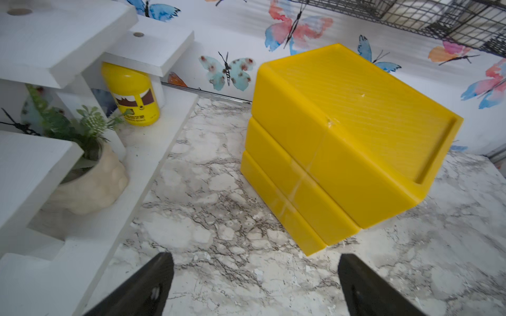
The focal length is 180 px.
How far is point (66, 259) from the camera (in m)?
0.246
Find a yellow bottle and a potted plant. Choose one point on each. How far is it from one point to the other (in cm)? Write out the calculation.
Yellow bottle: pixel (131, 92), depth: about 33.4 cm
Potted plant: pixel (90, 181), depth: about 24.4 cm
Gap in the image plane: about 14.7 cm
Depth gap = 33.4 - 24.4 = 9.0 cm
Distance = sqrt(gap in the image plane^2 + depth gap^2) = sqrt(14.7^2 + 9.0^2) = 17.2 cm
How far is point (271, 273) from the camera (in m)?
0.293
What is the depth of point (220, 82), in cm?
52.9
